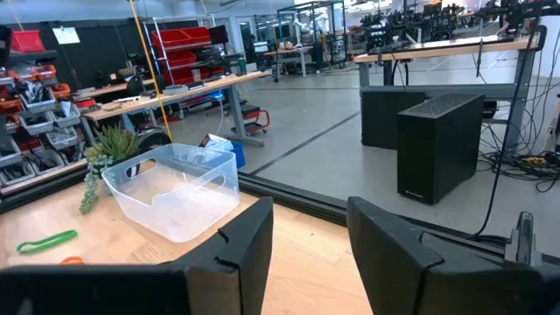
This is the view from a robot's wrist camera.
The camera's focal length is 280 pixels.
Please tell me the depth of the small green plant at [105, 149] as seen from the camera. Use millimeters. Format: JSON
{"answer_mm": 569}

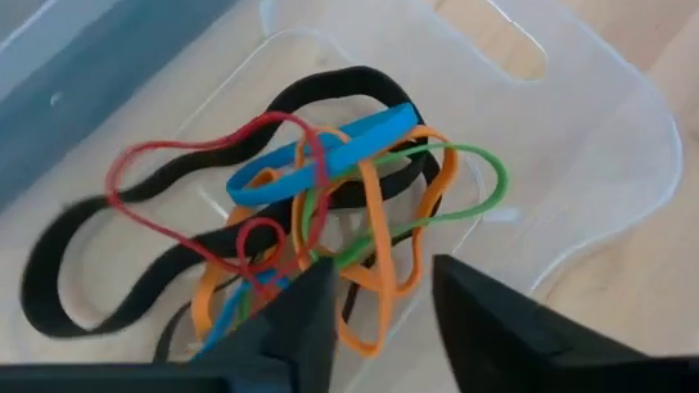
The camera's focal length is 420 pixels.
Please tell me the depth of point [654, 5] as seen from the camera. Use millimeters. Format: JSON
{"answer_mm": 203}

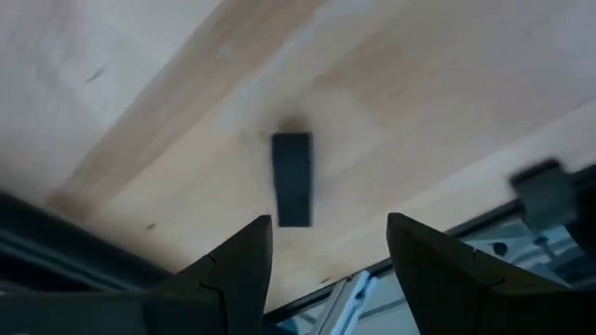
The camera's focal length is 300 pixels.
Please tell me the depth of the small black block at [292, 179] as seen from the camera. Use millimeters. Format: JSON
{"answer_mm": 161}

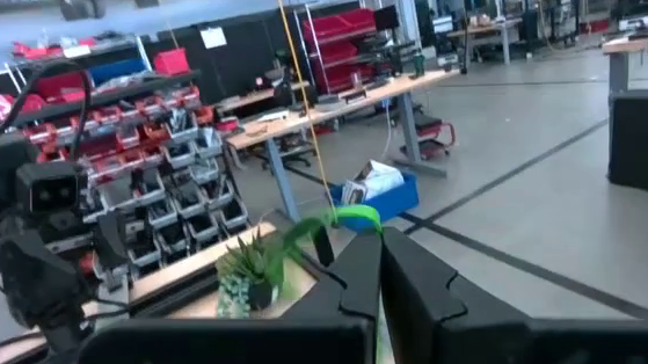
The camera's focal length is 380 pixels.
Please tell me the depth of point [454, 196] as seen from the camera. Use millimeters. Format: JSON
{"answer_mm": 2514}

